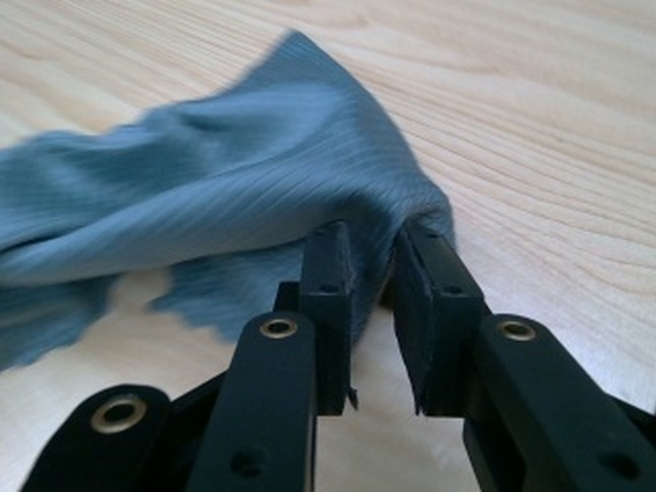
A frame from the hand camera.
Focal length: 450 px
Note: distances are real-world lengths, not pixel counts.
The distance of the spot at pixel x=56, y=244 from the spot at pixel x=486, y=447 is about 116 mm.
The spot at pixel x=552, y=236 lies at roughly 151 mm from the camera.
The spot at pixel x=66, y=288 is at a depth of 134 mm.
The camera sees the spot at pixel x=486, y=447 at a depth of 67 mm.
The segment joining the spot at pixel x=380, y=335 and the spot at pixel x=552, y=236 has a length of 71 mm.
